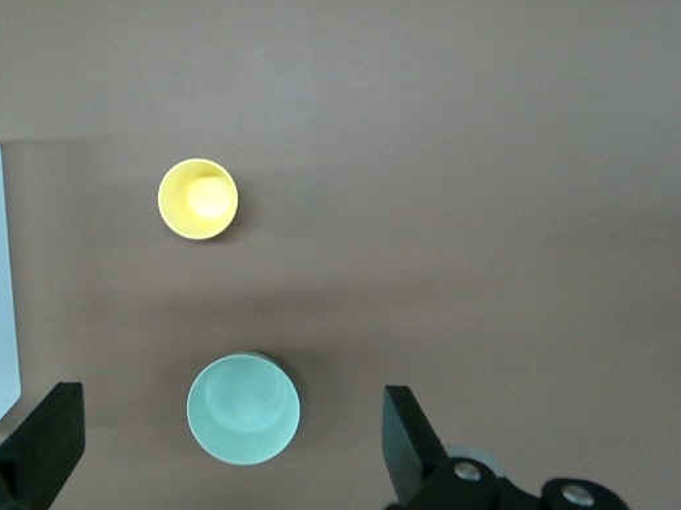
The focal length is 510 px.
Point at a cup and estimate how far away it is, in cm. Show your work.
Position in the image: (198, 199)
Edge pixels: (198, 158), (198, 239)
Size in the image = 239 - 158 = 81 px
Actual size: about 8.7 cm
Depth = focal length * actual size / size in the image = 510 * 8.7 / 81 = 54.8 cm
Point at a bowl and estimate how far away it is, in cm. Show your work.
Position in the image: (243, 408)
Edge pixels: (208, 365), (278, 453)
Size in the image = sqrt((278 - 208)^2 + (453 - 365)^2) = 112 px
Actual size: about 12.1 cm
Depth = focal length * actual size / size in the image = 510 * 12.1 / 112 = 55.1 cm
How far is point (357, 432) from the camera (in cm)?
58.7
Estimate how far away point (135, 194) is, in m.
0.57
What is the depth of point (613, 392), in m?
0.57
